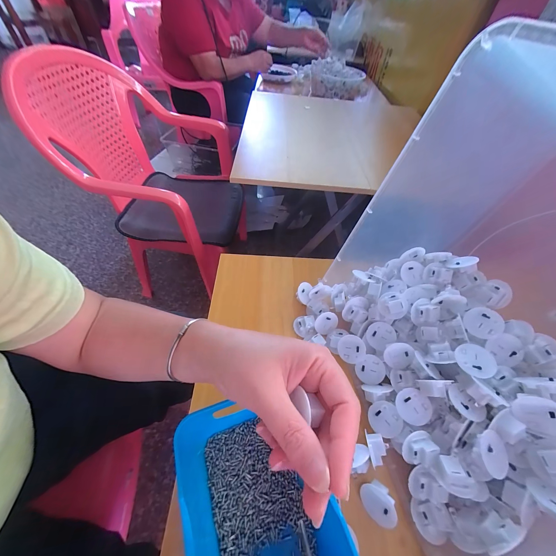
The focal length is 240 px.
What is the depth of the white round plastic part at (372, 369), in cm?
28.7
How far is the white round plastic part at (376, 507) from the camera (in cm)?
21.7
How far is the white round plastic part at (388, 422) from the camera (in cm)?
25.1
